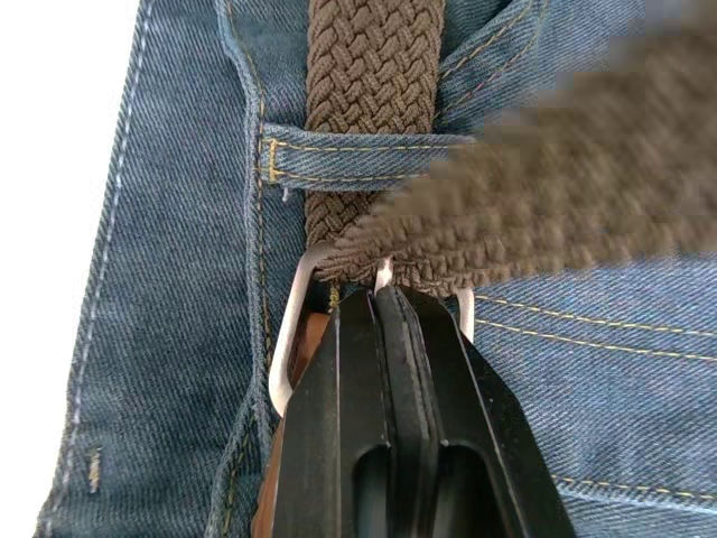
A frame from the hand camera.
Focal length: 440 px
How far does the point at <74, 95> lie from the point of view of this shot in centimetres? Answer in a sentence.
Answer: Relative to the camera, the point at <74, 95> sits at a depth of 13 centimetres.
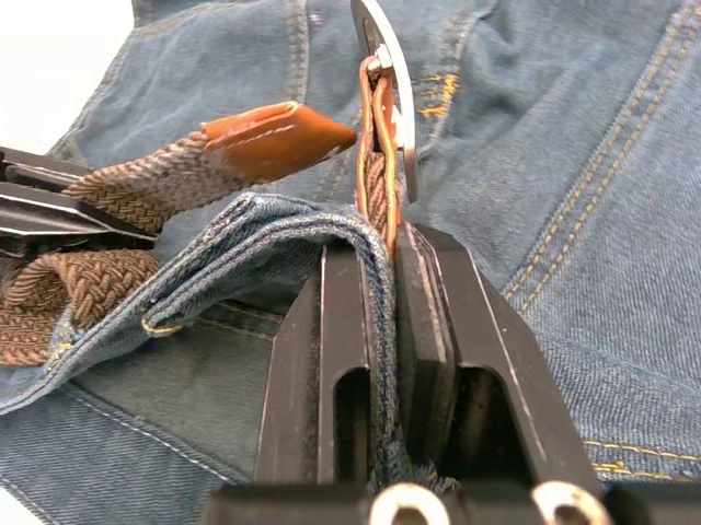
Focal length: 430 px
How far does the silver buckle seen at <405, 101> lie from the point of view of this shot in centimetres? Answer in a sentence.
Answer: Relative to the camera, the silver buckle seen at <405, 101> sits at a depth of 10 centimetres.
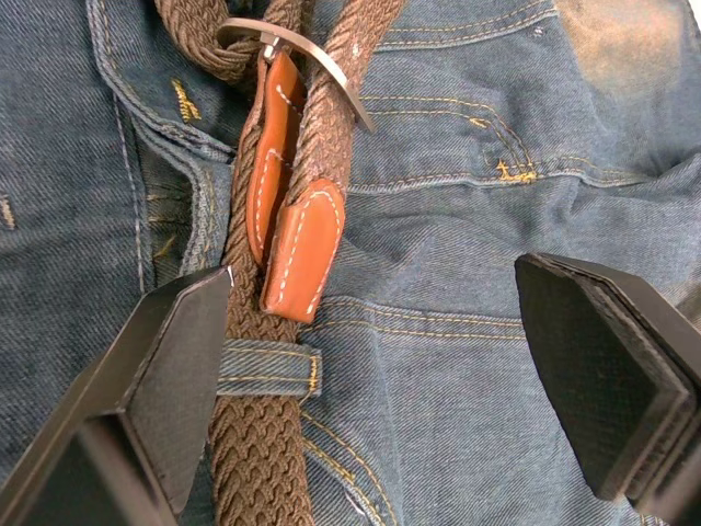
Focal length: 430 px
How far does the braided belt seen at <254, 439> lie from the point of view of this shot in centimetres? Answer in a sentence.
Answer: Relative to the camera, the braided belt seen at <254, 439> sits at a depth of 10 centimetres.
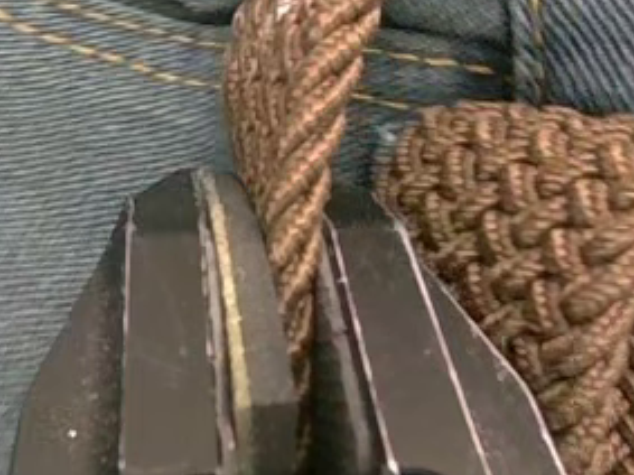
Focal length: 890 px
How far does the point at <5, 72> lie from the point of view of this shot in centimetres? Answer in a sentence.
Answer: Relative to the camera, the point at <5, 72> sits at a depth of 10 centimetres.
